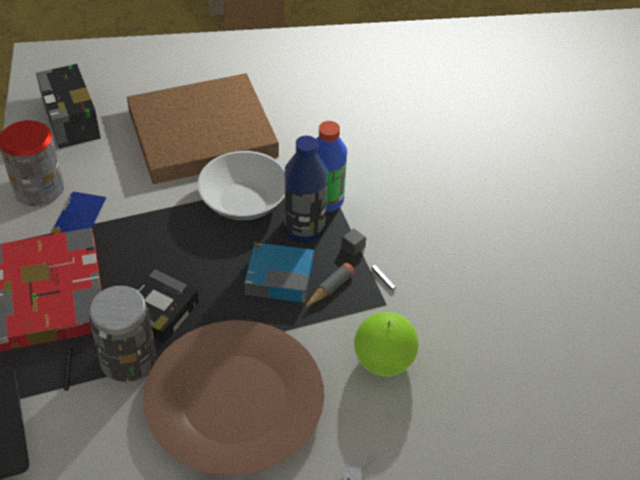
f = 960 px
**Judging from the image, how far is the bottle near [305, 192] from pixel [309, 437]? Give it in centimeters. A rough figure will do. Use a full sentence.**
Taking depth into account, the bottle near [305, 192] and pixel [309, 437] are 34 cm apart.

**Check: the bottle near [305, 192] nearer than 90 cm to camera?**
nope

**Depth reading at pixel [313, 267]? Give it in centimeters. A rough figure will do. Use a full sentence.**
The distance from the camera to pixel [313, 267] is 136 cm.

**Estimate the distance that separates pixel [313, 267] and the box near [279, 272]. Give it in centimeters. A rough figure will do. Use a full sentence.**
Taking depth into account, pixel [313, 267] and the box near [279, 272] are 6 cm apart.

**Is pixel [25, 88] less than 290 cm away from where the picture was taken?**
yep

**Could you estimate how far pixel [88, 123] is from the camera? Give it in centimeters. A rough figure will do. Use a full sentence.**
In camera coordinates, pixel [88, 123] has a depth of 149 cm.

